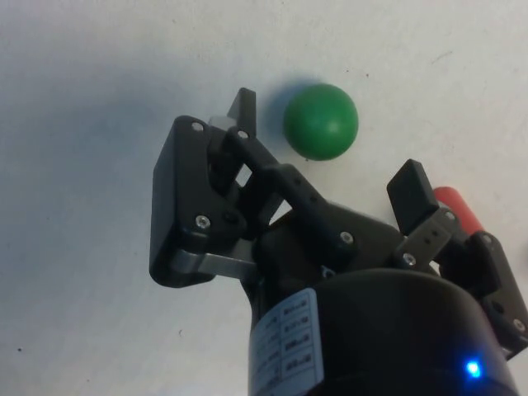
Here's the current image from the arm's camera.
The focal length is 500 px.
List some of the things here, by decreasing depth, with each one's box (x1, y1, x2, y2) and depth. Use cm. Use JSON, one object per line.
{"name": "red cylinder", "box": [434, 186, 483, 235], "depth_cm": 34.9}
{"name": "green ball", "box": [284, 84, 359, 160], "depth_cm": 27.1}

